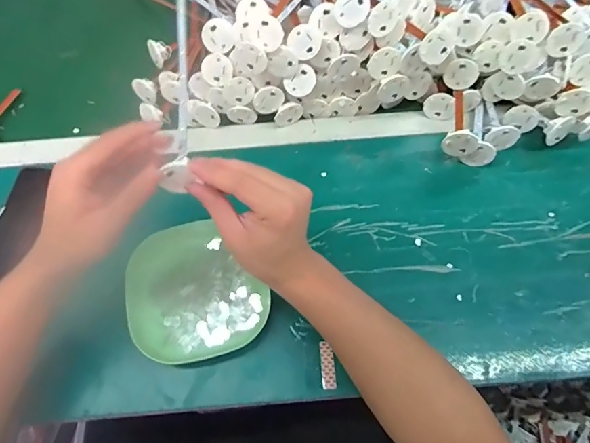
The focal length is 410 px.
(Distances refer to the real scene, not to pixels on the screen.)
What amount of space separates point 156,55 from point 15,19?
29.1 cm

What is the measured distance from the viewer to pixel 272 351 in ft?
1.369

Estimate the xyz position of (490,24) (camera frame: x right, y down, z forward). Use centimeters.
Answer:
(23.1, -23.4, 49.5)

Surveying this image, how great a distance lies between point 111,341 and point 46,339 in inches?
2.32

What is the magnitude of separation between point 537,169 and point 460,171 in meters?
0.091

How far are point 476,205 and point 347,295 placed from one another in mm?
226

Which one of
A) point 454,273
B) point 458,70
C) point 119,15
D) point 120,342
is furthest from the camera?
point 119,15

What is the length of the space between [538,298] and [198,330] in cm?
35.6

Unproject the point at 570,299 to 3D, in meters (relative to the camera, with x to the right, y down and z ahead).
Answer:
(0.287, 0.081, 0.446)

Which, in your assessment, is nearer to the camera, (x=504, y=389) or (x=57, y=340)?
(x=57, y=340)

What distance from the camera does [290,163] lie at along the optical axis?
20.29 inches

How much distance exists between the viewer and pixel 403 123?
21.54 inches

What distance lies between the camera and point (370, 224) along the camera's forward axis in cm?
47.9

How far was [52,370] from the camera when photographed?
381 mm

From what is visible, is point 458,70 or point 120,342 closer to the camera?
point 120,342

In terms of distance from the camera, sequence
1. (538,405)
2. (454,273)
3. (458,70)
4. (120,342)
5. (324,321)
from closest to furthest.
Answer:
1. (324,321)
2. (120,342)
3. (454,273)
4. (458,70)
5. (538,405)

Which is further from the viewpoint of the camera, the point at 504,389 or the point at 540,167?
the point at 504,389

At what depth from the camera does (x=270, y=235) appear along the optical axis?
31.4 centimetres

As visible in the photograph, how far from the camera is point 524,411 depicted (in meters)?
0.819

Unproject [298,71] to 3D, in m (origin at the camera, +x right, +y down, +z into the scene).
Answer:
(0.003, -0.179, 0.485)

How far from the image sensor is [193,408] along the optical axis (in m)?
0.390

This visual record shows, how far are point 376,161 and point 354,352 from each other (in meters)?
0.251

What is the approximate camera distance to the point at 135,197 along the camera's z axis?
30.7 centimetres
